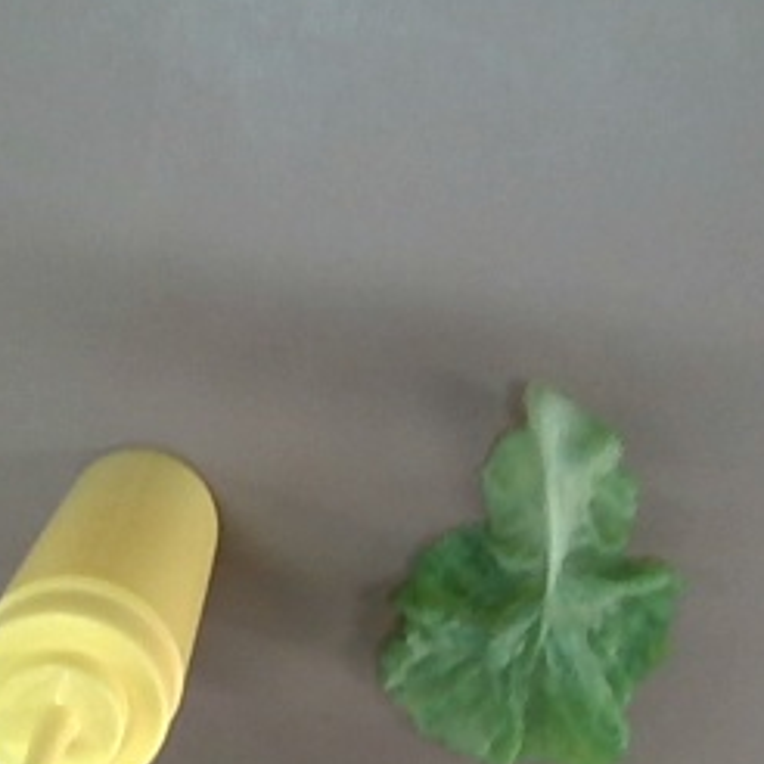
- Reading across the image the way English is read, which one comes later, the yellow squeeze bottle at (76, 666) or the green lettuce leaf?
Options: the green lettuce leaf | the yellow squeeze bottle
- the green lettuce leaf
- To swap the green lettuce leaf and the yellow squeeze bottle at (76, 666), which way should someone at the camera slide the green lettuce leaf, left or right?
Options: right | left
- left
